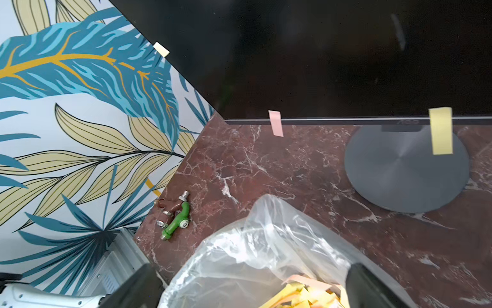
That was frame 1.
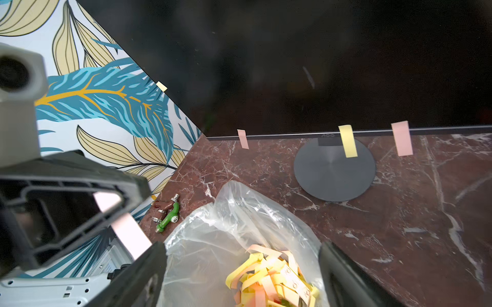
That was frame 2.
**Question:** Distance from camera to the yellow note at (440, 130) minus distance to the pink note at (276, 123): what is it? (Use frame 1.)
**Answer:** -12.3 cm

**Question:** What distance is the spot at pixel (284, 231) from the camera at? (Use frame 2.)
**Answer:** 19.3 cm

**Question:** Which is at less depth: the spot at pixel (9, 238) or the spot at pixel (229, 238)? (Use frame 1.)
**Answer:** the spot at pixel (229, 238)

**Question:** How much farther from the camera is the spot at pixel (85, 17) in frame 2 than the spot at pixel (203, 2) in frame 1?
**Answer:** 27.5 cm

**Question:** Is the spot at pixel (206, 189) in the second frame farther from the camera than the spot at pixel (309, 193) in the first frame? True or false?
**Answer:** true

